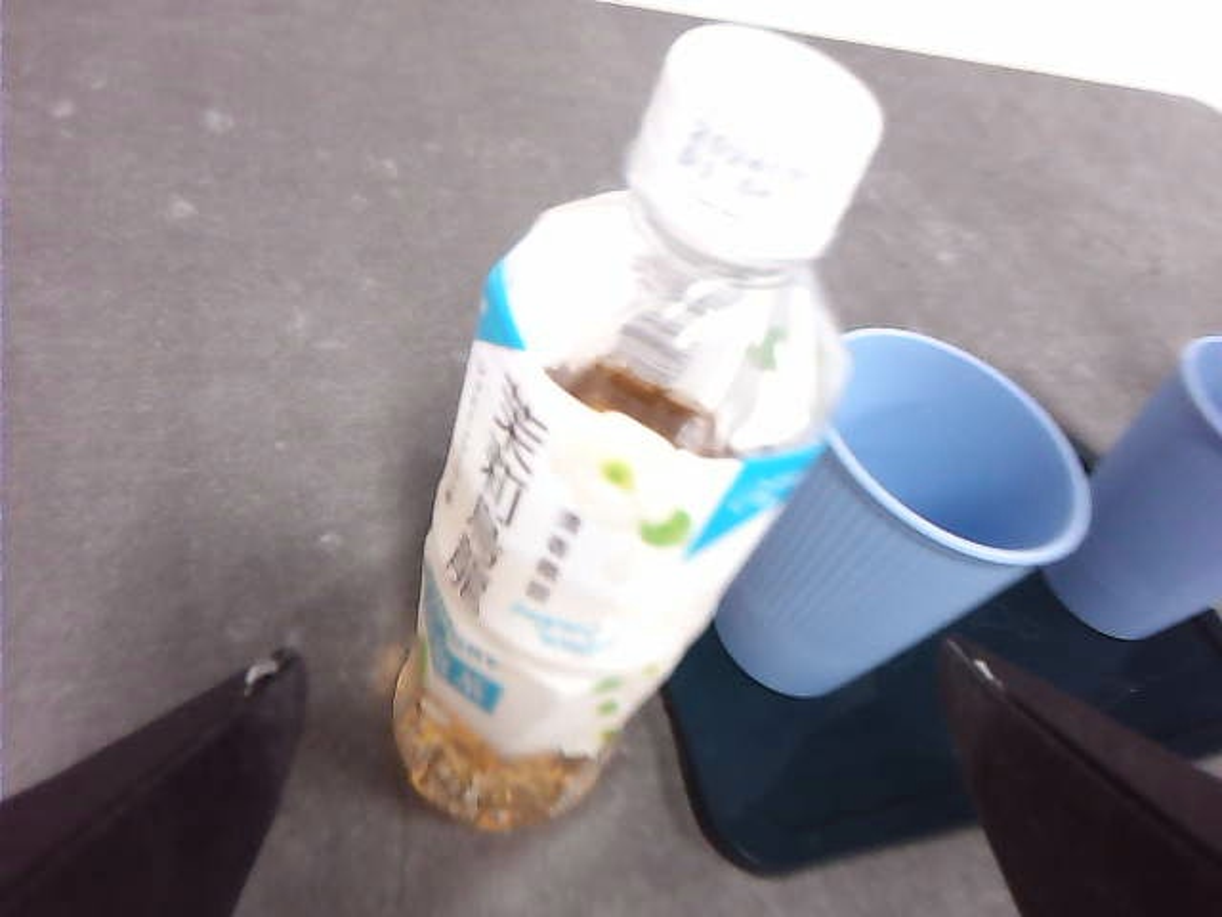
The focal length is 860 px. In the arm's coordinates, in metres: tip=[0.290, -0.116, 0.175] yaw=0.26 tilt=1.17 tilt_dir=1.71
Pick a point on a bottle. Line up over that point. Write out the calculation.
Bottle: pixel (655, 367)
Where the gripper would land: below the image
Gap right in the image ≈ -0.003 m
Gap up in the image ≈ 0.034 m
Image right, in the arm's axes = (cos(yaw), sin(yaw)) = (cos(0.26), sin(0.26)) = (0.966, 0.257)
Image up, in the arm's axes = (-sin(yaw), cos(yaw)) = (-0.257, 0.966)
Move = gap right × image right + gap up × image up = -0.003 × (0.966, 0.257) + 0.034 × (-0.257, 0.966) = (-0.012, 0.032) m
Target = tip + move = (0.290, -0.116) + (-0.012, 0.032) = (0.278, -0.084) m
Length of the move = √((-0.012)² + 0.032²) = 0.034 m
Lined up to begin with (within 0.02 m)? 0.034 ≥ 0.02, so no
